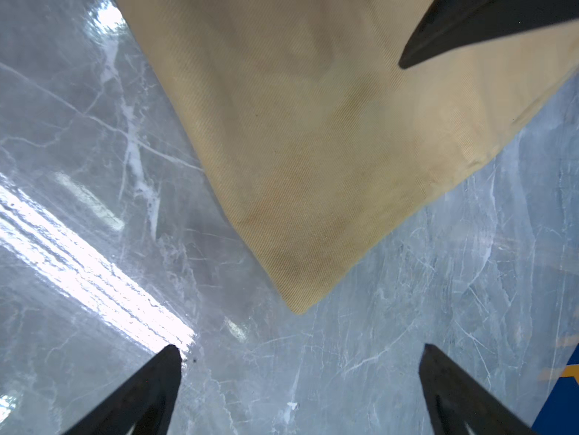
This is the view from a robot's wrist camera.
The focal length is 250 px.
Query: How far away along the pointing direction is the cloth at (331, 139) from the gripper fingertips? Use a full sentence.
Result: Moving straight along its axis, the tool tip reaches the level of the cloth at (331, 139) after 0.116 m.
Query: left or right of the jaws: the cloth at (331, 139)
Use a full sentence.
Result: Relative to my fingers, the cloth at (331, 139) is on my right.
